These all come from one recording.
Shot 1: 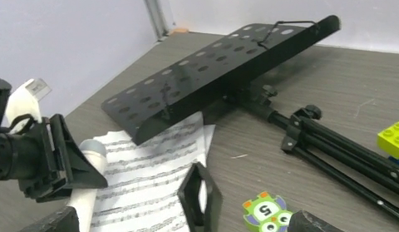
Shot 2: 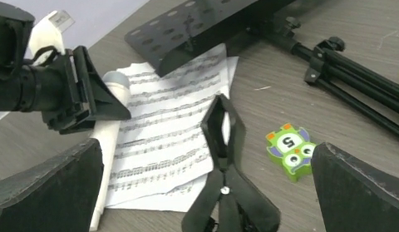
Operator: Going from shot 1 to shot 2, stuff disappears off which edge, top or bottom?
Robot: Top.
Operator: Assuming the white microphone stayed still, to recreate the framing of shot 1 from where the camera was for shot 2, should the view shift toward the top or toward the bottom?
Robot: Toward the top.
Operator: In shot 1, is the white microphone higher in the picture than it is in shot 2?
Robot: No.
